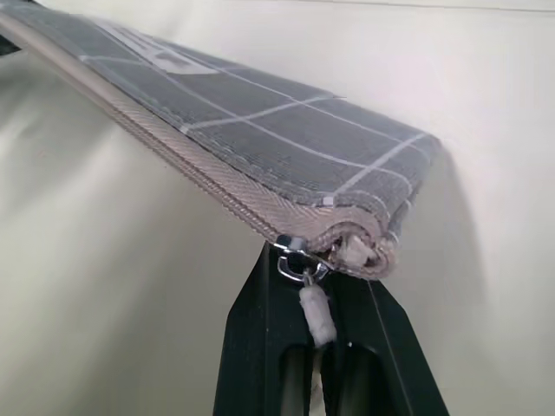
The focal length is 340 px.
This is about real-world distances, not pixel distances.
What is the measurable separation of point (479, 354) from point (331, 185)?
8.4cm

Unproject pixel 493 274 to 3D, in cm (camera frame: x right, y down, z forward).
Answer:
(8.2, 2.5, 12.6)

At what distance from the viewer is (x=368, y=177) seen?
0.298 ft

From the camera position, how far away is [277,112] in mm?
128

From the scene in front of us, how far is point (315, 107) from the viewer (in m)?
0.153

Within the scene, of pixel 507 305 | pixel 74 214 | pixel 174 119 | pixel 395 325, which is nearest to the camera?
pixel 395 325

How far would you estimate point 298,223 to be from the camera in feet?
0.235

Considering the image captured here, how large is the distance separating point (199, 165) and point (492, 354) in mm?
113

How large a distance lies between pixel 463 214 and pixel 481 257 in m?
0.019

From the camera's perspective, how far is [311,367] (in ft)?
0.202

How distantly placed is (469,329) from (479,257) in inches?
1.12

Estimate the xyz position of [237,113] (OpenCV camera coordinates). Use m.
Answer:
(-0.012, -0.031, 0.114)

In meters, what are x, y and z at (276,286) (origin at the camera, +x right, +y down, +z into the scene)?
(0.001, 0.015, 0.066)

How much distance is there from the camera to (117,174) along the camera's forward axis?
20.3 cm

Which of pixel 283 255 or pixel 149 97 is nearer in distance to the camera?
pixel 283 255

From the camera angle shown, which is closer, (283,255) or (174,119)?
(283,255)

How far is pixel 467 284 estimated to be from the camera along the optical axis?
12.5 centimetres

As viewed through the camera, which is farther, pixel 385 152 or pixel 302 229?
pixel 385 152

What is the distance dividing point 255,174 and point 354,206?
0.080 ft

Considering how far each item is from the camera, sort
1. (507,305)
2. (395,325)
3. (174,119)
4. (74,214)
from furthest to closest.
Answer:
1. (74,214)
2. (507,305)
3. (174,119)
4. (395,325)

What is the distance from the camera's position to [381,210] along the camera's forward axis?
2.89 inches

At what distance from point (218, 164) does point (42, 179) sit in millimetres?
190

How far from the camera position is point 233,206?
0.251ft
